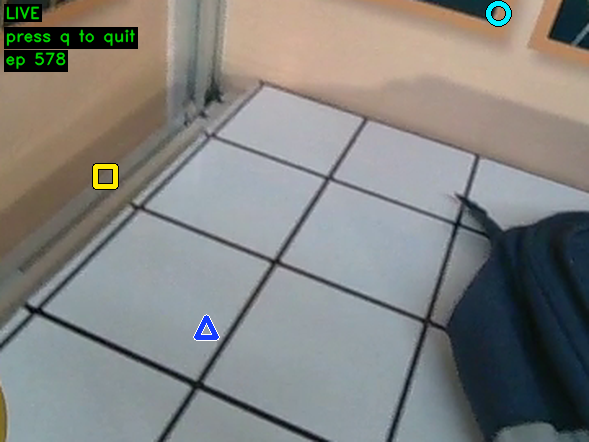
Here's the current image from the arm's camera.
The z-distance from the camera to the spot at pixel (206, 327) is 14.4in.
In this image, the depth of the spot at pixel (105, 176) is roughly 19.6in.
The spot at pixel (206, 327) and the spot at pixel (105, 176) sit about 7.3in from each other.
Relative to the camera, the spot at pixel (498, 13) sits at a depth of 18.4in.
